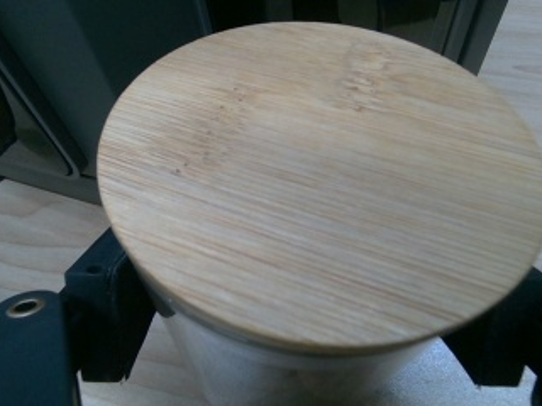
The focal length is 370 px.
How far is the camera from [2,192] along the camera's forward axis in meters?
0.180

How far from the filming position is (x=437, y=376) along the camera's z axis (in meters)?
0.124

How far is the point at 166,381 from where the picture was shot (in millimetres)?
126

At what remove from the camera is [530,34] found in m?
0.229

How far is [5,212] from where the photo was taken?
0.170 m

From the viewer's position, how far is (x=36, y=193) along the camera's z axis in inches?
6.95

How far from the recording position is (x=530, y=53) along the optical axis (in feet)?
0.714

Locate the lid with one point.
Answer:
[324, 178]

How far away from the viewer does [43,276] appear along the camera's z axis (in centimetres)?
14.8

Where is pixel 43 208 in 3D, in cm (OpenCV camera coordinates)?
(-10.9, 0.3, 17.0)
